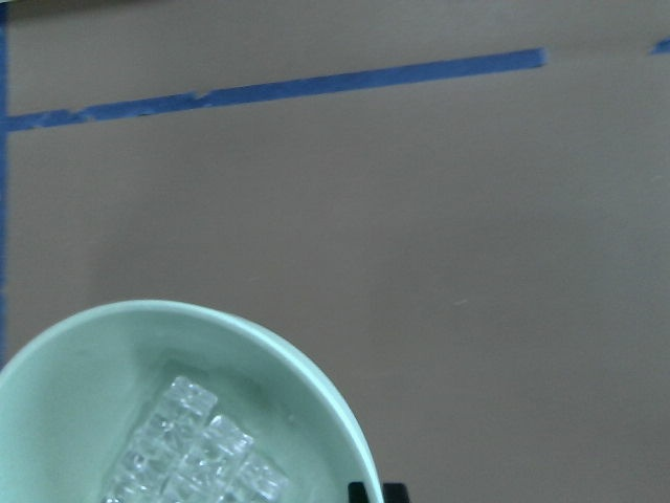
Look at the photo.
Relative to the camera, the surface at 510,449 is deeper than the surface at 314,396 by 4.9 cm.
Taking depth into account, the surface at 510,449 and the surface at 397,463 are 5.9 cm apart.
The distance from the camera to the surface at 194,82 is 28.7 cm.
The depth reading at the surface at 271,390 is 19.1 cm.
